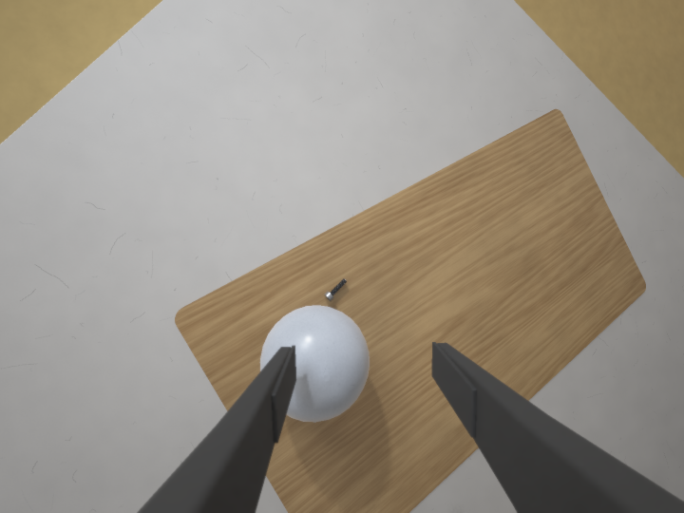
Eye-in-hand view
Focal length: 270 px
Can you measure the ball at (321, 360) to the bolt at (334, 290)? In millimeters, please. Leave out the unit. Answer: 73
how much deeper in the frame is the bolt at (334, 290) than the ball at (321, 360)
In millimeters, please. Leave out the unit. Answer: 67
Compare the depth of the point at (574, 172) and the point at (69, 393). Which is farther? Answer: point at (574, 172)
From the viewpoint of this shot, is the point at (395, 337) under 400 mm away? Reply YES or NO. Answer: YES
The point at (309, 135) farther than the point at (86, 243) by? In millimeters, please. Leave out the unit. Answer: 44
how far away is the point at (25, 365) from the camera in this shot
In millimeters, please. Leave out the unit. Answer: 162
